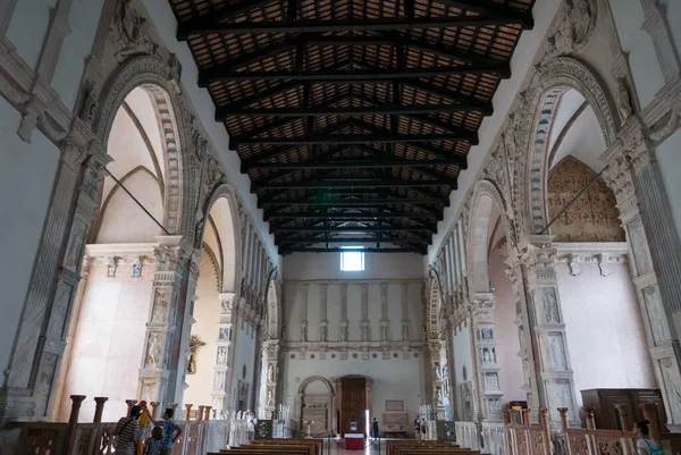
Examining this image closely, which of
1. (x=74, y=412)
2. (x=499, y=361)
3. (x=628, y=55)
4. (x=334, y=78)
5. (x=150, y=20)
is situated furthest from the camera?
(x=499, y=361)

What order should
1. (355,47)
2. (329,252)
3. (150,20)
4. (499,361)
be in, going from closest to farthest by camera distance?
(150,20), (355,47), (499,361), (329,252)

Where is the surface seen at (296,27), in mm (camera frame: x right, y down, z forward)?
(-981, -4485, 10656)

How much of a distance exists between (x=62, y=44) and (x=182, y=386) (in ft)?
26.2

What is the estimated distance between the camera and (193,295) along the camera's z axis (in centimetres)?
1227

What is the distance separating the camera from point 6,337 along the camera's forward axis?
5.52 meters

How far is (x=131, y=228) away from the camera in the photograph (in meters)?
13.1

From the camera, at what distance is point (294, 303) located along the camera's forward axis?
1047 inches

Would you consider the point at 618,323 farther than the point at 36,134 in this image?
Yes

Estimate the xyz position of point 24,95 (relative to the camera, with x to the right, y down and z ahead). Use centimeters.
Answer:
(-384, -160, 577)

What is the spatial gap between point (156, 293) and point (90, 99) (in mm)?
5122

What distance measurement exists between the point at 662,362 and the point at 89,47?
937cm

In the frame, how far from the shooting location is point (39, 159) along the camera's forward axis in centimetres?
608

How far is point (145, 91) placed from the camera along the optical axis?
34.9 feet

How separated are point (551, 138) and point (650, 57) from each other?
482 cm

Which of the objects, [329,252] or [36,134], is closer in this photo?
[36,134]

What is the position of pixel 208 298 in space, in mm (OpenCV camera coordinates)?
(-5503, 2976, 19750)

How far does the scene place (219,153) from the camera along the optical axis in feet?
47.5

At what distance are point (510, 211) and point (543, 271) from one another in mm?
2081

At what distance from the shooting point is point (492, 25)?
11227mm

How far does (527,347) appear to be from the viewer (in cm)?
1110

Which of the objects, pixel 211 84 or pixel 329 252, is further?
pixel 329 252

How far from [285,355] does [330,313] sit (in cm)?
331
